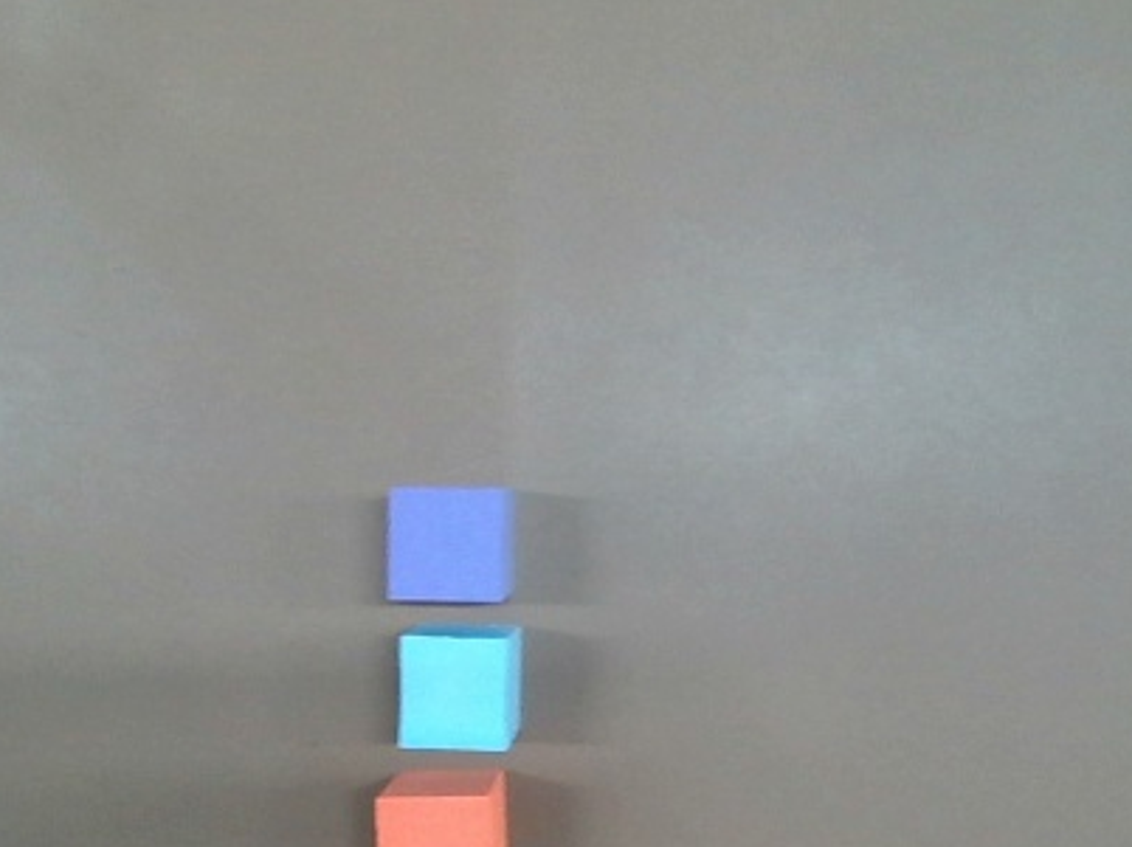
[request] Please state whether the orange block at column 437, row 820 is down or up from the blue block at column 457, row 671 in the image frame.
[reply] down
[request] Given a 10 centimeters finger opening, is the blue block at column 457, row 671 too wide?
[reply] no
